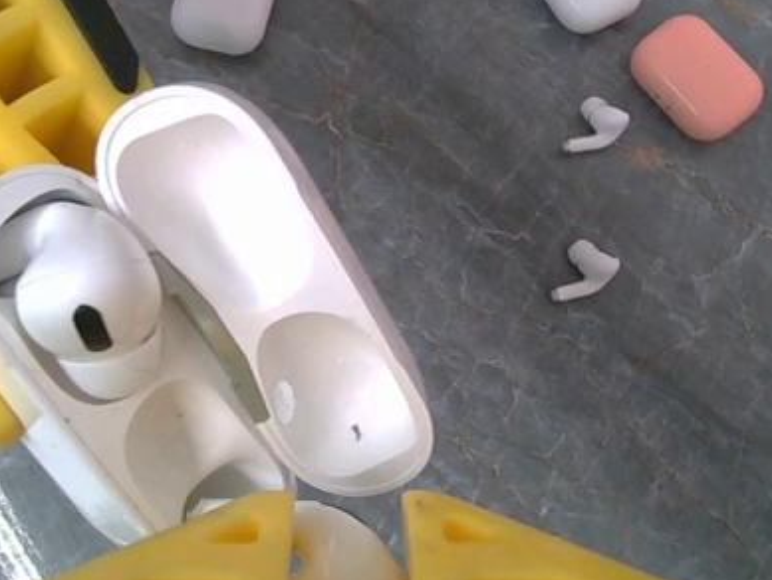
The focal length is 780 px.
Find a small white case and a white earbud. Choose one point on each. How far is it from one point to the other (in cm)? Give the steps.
Small white case: at (223, 2), depth ≈ 35.9 cm
White earbud: at (598, 267), depth ≈ 34.0 cm
Difference in the image plane ≈ 20.7 cm
Depth difference = 35.9 - 34.0 = 1.9 cm
Total distance = sqrt(difference in the image plane^2 + depth difference^2) = sqrt(20.7^2 + 1.9^2) = 20.8 cm
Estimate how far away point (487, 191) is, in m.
0.36
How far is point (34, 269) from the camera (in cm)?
8.5
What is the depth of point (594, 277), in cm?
34.2
